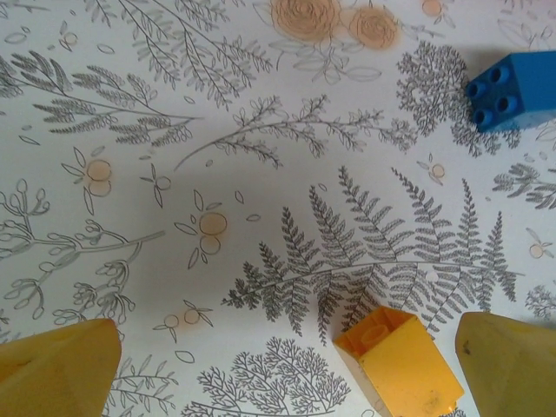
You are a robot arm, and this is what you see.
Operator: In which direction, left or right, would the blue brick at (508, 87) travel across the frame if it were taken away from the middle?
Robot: right
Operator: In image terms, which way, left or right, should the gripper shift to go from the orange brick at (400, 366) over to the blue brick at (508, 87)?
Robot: right
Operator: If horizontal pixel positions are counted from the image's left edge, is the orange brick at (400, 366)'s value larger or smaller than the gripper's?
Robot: larger
